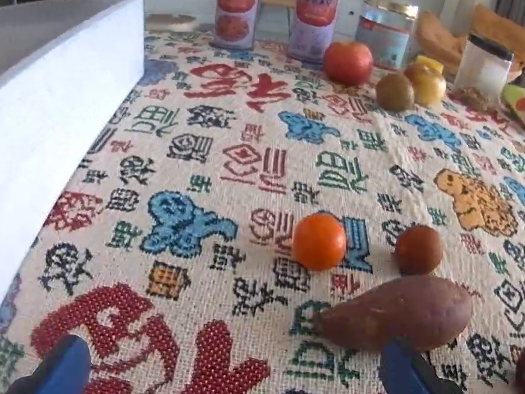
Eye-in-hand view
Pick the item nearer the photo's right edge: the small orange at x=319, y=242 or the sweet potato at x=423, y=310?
the sweet potato
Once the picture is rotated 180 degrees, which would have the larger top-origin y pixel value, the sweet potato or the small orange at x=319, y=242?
the small orange
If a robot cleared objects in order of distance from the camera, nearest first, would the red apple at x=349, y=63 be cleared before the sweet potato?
no
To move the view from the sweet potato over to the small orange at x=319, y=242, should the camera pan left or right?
left
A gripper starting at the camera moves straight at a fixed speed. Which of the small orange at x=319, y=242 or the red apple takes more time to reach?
the red apple
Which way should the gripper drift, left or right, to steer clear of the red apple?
left
